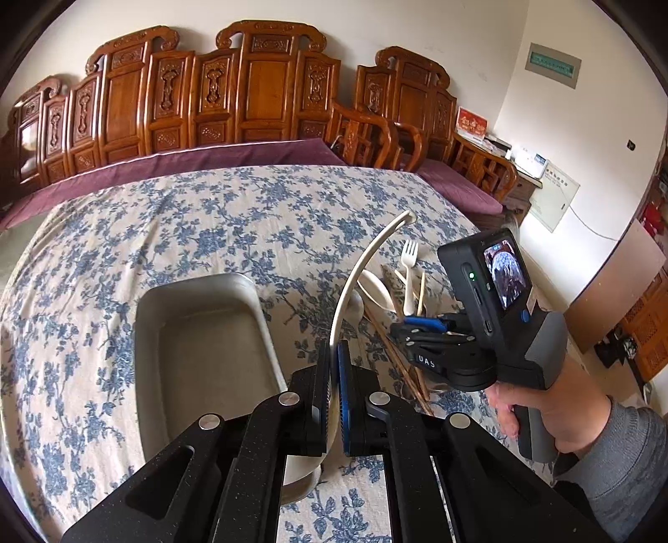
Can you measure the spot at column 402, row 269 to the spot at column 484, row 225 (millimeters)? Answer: 984 mm
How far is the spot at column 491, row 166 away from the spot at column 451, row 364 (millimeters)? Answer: 1433 mm
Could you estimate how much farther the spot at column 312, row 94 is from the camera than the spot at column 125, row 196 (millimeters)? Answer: 595 mm
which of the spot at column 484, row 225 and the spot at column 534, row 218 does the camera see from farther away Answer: the spot at column 534, row 218
